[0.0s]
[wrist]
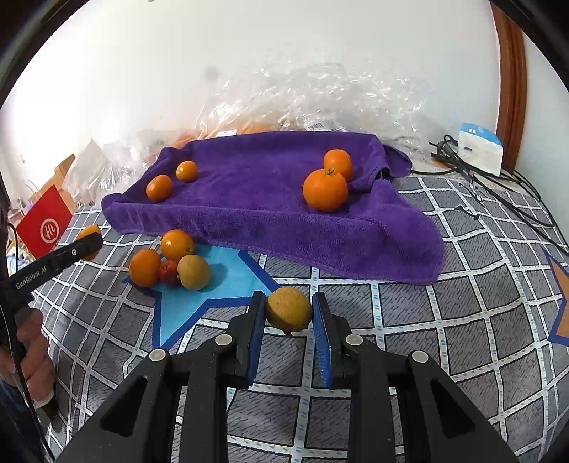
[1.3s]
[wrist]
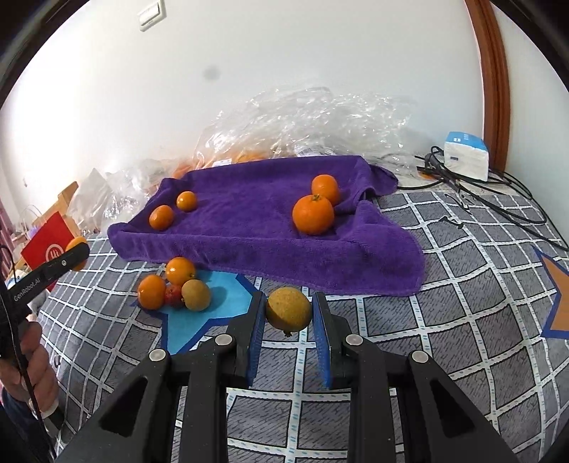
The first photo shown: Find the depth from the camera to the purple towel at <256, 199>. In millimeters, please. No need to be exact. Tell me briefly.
The purple towel at <256, 199> sits 234 millimetres from the camera.
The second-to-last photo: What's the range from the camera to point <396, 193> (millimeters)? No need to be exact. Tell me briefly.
The range from the camera to point <396, 193> is 163 millimetres.
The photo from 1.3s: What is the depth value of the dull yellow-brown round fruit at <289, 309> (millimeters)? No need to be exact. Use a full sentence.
The dull yellow-brown round fruit at <289, 309> lies at roughly 106 millimetres from the camera.
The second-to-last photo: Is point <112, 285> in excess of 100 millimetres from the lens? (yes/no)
yes
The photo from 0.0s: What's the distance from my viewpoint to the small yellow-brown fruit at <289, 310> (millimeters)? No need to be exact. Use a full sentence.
From the lens, the small yellow-brown fruit at <289, 310> is about 106 millimetres away.
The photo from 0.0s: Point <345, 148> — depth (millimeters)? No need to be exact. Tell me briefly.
The camera's distance to point <345, 148> comes out to 279 millimetres.
